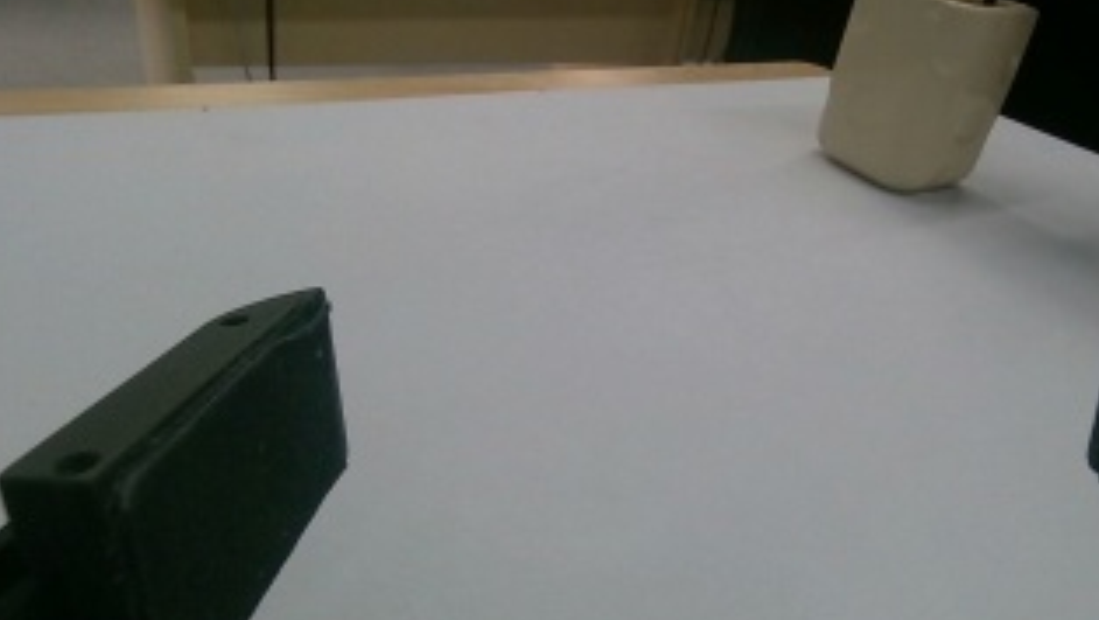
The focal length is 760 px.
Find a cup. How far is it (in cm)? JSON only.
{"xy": [932, 47], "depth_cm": 40.6}
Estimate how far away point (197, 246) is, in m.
0.28
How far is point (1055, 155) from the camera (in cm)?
56.9
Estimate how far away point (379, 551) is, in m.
0.18
